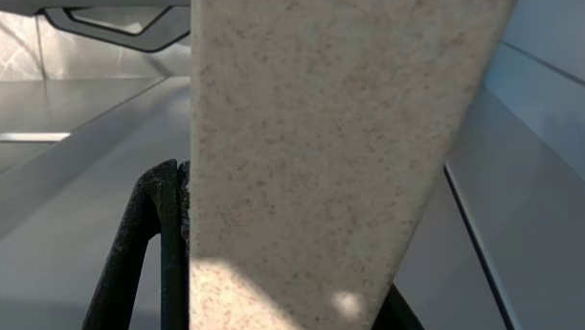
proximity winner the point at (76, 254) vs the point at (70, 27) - the point at (76, 254)
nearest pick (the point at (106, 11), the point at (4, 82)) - the point at (106, 11)
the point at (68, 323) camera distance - 0.24 m
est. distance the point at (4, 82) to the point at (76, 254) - 0.78 m
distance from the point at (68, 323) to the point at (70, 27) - 0.58 m
